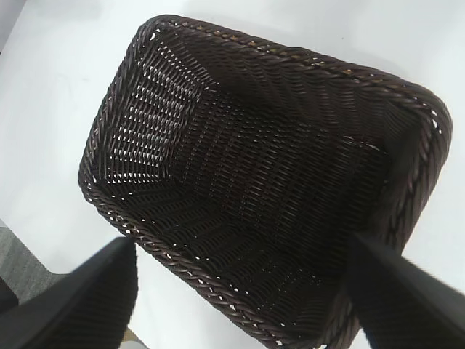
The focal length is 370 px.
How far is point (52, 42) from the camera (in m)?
0.603
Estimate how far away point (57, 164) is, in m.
0.528
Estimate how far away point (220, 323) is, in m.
0.366
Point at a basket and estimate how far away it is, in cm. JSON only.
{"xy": [146, 138], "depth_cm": 40.0}
